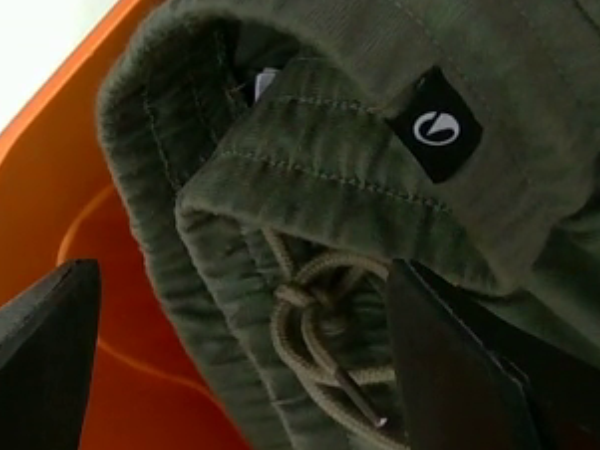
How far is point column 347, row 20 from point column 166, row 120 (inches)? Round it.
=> 3 inches.
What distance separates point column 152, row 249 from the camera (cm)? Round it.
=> 23 centimetres.
